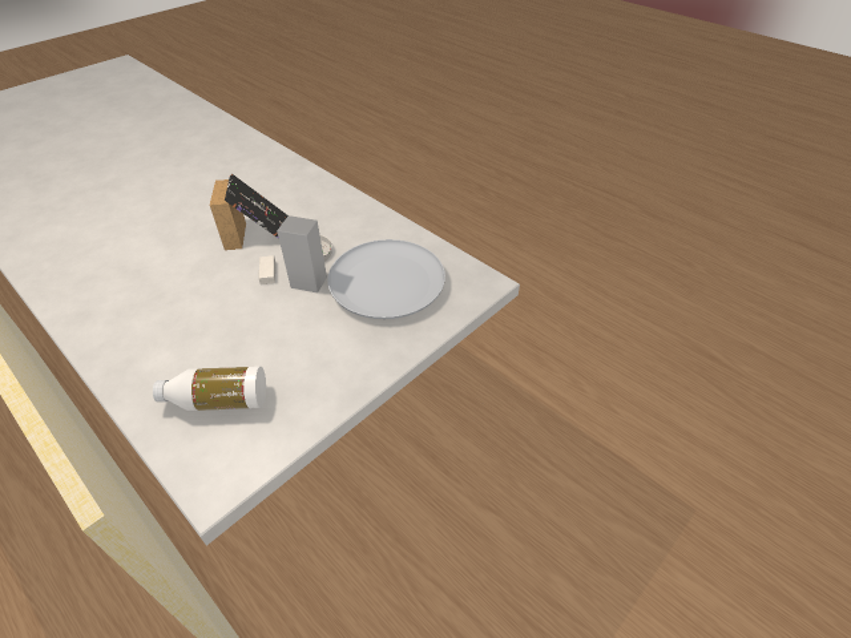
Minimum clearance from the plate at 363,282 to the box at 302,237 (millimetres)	8 millimeters
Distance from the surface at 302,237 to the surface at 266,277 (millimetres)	133 millimeters
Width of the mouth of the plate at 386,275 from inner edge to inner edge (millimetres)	197 millimeters
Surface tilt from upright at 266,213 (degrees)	40 degrees
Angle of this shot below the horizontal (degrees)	46 degrees
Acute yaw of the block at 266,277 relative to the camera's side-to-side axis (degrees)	80 degrees
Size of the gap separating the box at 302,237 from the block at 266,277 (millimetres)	31 millimeters
